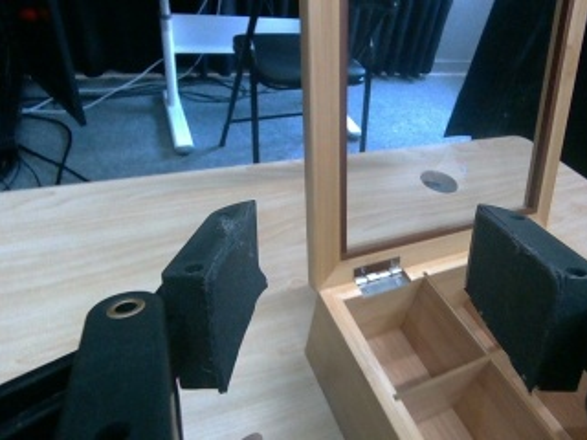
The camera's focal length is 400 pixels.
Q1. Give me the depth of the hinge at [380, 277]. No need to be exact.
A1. 28 cm

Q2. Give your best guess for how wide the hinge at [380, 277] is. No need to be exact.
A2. 2 cm

